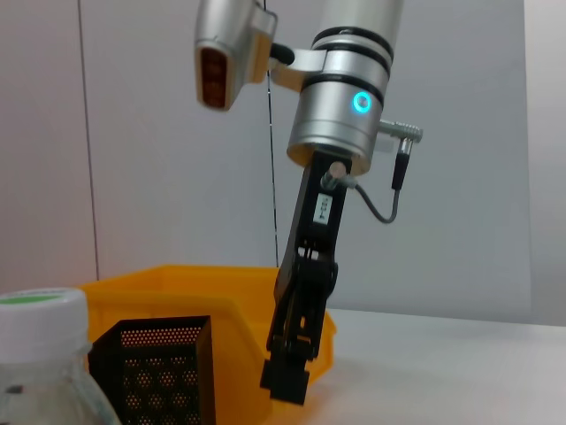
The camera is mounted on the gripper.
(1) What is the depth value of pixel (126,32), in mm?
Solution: 636
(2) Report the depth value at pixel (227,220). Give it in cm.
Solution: 81.2
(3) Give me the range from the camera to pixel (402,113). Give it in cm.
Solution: 82.7
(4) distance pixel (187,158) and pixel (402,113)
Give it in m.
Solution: 0.337
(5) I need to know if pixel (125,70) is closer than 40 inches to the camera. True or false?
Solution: True.
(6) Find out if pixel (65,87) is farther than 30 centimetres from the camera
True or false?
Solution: True.
